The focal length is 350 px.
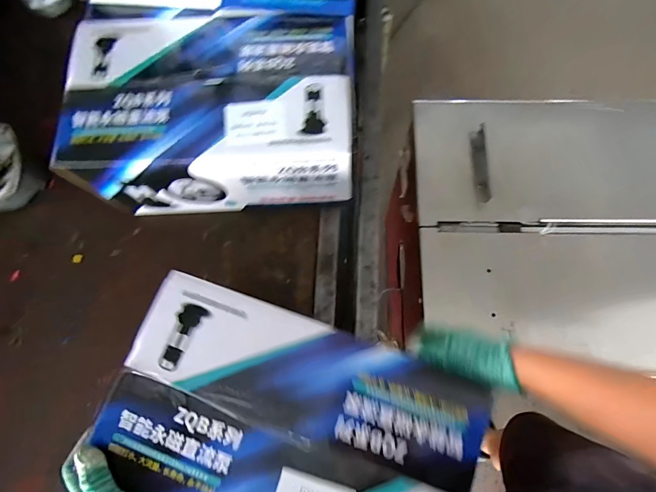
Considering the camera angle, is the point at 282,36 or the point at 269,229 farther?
the point at 269,229

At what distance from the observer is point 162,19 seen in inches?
21.16

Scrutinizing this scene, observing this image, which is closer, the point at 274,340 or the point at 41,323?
the point at 274,340

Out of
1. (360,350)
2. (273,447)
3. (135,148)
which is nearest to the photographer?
(273,447)

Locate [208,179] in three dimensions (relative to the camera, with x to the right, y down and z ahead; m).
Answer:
(-0.170, -0.094, 0.517)

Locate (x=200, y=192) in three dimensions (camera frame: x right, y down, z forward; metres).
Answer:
(-0.200, -0.083, 0.569)

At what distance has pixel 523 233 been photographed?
2.108ft

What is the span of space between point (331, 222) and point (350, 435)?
350 millimetres

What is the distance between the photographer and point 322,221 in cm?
61.3

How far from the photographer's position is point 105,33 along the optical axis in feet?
1.78

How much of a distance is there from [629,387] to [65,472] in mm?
574

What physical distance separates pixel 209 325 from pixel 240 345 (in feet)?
0.14

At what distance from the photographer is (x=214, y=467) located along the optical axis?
1.189 ft

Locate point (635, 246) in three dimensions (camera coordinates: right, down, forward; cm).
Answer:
(61.5, 0.1, 67.2)

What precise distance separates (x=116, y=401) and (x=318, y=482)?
0.24 meters

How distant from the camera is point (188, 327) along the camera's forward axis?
15.91 inches

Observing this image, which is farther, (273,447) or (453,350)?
(453,350)

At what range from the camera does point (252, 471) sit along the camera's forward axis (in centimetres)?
35.9

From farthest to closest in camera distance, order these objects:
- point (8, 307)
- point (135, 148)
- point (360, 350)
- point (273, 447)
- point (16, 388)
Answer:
point (8, 307), point (16, 388), point (135, 148), point (360, 350), point (273, 447)

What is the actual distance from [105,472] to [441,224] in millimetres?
596

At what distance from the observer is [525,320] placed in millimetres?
594

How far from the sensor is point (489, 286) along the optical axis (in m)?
0.61

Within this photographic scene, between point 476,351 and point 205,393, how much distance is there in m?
0.31
